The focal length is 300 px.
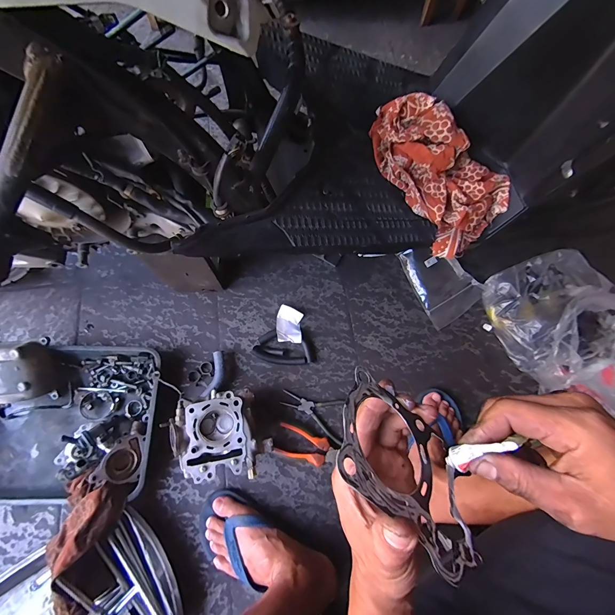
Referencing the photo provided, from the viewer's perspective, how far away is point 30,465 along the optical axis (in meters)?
0.572

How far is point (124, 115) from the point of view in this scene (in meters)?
0.233

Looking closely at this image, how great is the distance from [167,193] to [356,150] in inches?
10.90

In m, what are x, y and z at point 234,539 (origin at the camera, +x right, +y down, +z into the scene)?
(-0.123, 0.392, 0.513)

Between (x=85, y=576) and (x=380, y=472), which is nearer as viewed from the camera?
(x=380, y=472)

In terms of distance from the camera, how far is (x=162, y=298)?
0.687 metres

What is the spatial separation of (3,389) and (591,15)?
3.188 ft

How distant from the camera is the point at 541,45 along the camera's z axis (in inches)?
13.18

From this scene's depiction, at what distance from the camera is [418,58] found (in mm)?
949

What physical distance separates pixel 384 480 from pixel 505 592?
0.239 metres

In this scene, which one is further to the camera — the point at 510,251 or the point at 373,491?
the point at 510,251

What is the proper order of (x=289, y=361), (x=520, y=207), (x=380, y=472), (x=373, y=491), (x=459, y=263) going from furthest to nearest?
(x=459, y=263) → (x=289, y=361) → (x=520, y=207) → (x=380, y=472) → (x=373, y=491)

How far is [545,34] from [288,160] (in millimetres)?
345

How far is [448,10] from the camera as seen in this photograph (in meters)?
0.972

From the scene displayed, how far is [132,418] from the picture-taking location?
0.595 m

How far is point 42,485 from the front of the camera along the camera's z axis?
55.9cm

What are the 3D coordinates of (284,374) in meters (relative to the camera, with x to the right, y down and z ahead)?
(-0.049, 0.144, 0.650)

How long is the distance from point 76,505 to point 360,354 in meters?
0.570

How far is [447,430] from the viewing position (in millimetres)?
580

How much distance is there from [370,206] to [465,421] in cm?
50.0

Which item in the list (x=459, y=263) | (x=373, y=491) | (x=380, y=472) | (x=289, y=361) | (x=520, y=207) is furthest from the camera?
(x=459, y=263)

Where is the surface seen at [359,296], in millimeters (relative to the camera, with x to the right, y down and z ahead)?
(121, -26, 713)

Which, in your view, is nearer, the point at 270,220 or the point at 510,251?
the point at 270,220
